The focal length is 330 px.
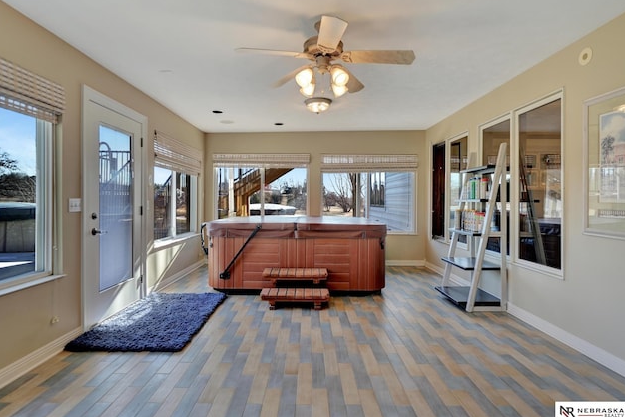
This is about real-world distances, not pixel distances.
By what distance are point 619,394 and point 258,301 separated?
309 centimetres

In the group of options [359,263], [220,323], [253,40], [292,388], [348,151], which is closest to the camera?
[292,388]

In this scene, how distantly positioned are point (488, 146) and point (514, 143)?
0.55 meters

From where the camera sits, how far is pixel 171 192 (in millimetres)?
4910

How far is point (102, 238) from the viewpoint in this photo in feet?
10.2

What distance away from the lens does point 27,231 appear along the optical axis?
2372mm

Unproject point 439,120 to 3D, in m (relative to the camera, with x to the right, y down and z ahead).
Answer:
(2.02, -1.40, 5.23)

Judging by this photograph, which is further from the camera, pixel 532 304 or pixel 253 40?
pixel 532 304

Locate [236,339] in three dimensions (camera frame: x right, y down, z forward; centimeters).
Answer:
(-65, 110, 277)

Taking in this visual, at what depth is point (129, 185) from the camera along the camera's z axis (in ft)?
11.7

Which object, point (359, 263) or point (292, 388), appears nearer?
point (292, 388)

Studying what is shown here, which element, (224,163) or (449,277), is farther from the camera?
(224,163)

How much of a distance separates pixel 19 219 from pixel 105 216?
851 millimetres

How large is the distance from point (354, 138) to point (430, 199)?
5.68 feet

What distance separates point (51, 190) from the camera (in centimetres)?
250

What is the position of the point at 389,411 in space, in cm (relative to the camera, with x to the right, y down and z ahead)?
(43, 113, 184)

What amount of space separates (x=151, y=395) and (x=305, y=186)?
452cm

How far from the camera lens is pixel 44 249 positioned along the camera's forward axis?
249cm

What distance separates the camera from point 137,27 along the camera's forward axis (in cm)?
241

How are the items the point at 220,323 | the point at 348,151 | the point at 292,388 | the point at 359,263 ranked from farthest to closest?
the point at 348,151 > the point at 359,263 > the point at 220,323 > the point at 292,388

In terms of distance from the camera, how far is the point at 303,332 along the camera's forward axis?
2929 mm

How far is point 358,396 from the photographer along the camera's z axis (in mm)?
1982

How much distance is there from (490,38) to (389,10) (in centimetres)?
97
